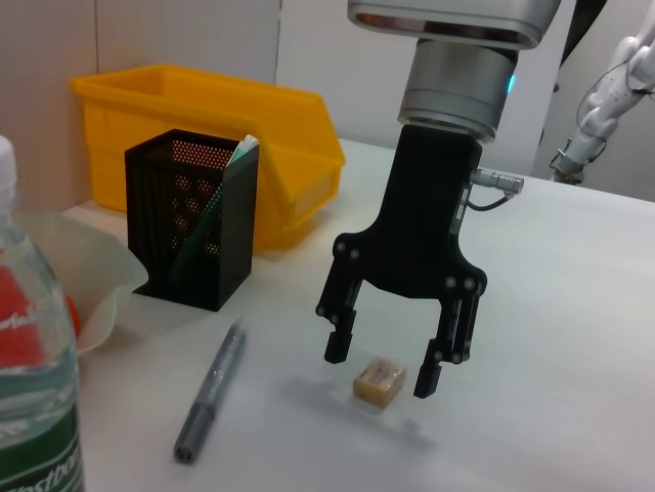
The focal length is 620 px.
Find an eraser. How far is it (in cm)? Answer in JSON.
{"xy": [379, 380], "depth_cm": 38.1}
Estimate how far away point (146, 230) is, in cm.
44.1
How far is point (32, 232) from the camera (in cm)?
44.0
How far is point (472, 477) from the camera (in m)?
0.33
